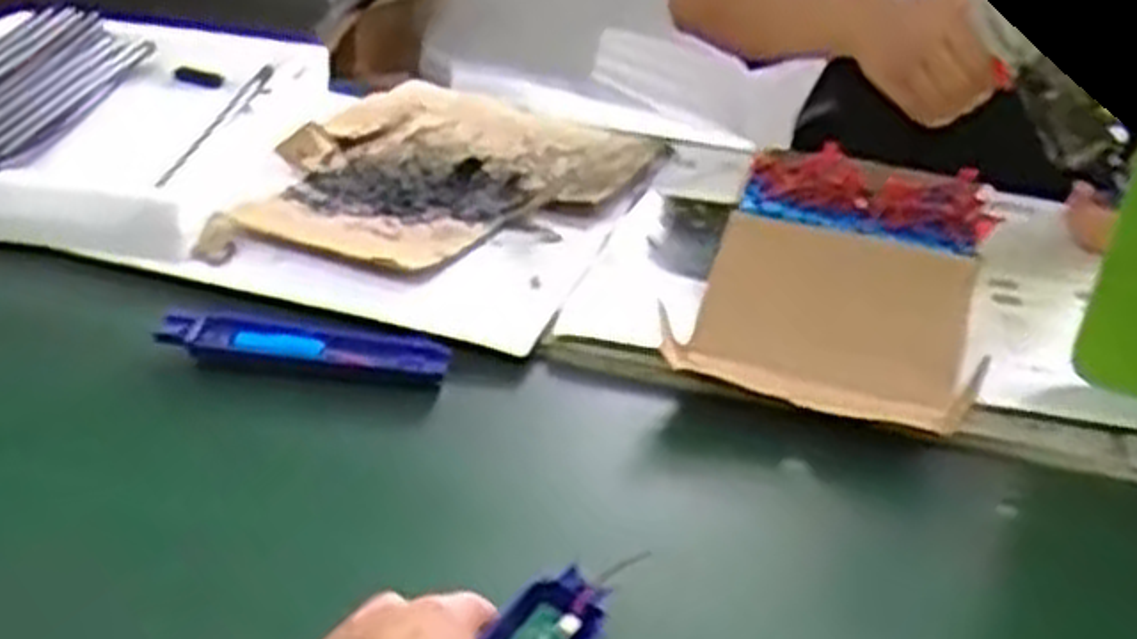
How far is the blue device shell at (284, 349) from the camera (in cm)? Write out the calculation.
Endpoints: (159, 327), (448, 368)
Real span: about 17.4 cm
Span in the image = sqrt((448 - 159)^2 + (368 - 327)^2) = 292 px
Focal length: about 1320 px
Distance from the camera = focal length * real span / span in the image = 1320 * 17.4 / 292 = 78.7 cm
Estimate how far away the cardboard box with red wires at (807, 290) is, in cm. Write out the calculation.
Endpoints: (660, 302), (986, 375)
Real span: about 21.8 cm
Span in the image = sqrt((986 - 660)^2 + (375 - 302)^2) = 334 px
Distance from the camera = focal length * real span / span in the image = 1320 * 21.8 / 334 = 86.2 cm
